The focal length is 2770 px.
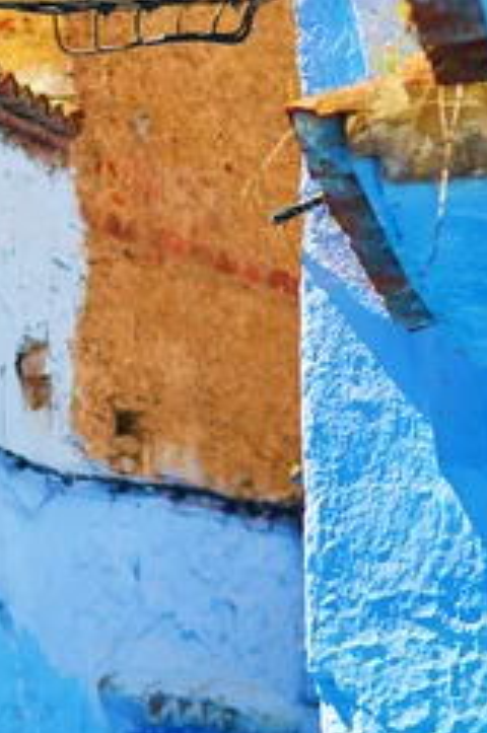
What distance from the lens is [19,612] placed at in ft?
40.8

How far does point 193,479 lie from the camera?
14.0 m

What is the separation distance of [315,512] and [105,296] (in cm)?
535

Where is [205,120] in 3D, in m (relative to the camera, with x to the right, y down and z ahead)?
(-0.20, -1.30, 14.55)

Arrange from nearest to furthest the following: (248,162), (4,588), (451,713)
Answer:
(451,713), (4,588), (248,162)

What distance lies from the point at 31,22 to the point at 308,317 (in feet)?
18.0

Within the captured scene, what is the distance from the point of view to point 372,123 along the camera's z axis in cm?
616

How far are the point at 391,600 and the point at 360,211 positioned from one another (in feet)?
6.70

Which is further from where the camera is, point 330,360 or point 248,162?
point 248,162

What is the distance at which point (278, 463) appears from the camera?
48.2 ft

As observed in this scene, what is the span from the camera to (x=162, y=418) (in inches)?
544

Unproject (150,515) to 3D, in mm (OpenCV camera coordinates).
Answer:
(-454, 730, 13537)

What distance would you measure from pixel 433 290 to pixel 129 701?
21.1ft

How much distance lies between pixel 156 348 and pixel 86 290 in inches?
24.9

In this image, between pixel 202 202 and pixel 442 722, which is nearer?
pixel 442 722

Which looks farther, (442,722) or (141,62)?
(141,62)

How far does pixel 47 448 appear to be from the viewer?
42.3 feet

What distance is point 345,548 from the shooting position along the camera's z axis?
27.0 ft

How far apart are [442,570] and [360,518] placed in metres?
0.30

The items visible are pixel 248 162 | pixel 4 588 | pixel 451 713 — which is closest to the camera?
pixel 451 713

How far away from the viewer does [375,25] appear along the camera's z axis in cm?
725

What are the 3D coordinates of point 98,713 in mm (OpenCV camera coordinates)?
(-674, 1619, 12901)

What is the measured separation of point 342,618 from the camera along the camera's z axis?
26.9 ft
